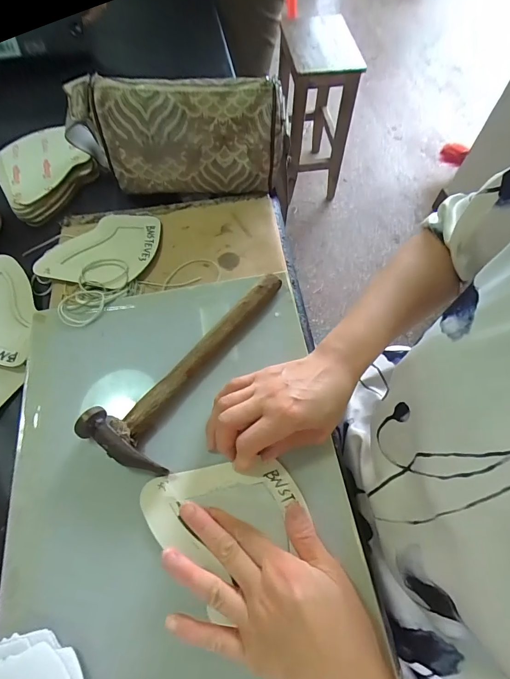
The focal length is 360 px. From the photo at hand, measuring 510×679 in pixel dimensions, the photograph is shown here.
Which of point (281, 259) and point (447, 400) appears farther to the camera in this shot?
point (281, 259)

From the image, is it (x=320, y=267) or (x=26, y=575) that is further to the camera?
(x=320, y=267)

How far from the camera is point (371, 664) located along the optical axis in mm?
225

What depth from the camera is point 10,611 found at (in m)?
0.276

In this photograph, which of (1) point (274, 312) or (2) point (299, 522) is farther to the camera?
(1) point (274, 312)

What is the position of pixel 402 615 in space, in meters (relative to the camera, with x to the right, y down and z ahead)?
(0.137, 0.256, 0.333)

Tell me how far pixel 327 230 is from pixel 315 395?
4.416 ft

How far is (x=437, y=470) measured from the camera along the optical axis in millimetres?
233

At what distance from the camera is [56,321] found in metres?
0.394

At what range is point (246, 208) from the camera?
49.6 centimetres

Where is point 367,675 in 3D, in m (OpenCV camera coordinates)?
(0.069, 0.207, 0.222)

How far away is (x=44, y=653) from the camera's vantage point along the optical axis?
0.257 meters

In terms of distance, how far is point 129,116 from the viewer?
43.6 centimetres

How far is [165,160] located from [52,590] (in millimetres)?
474

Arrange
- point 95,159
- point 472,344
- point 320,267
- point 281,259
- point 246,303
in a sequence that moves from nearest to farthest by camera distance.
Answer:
point 472,344 → point 246,303 → point 281,259 → point 95,159 → point 320,267

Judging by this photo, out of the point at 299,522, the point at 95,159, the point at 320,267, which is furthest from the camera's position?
the point at 320,267

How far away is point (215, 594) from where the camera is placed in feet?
0.818

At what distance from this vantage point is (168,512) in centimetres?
30.5

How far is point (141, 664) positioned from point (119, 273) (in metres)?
0.372

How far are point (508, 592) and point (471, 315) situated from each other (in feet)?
0.477

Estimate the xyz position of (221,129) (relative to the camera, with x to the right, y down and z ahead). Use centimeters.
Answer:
(-4.2, -26.1, 44.5)

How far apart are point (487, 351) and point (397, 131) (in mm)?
2136

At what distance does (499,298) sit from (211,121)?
389mm
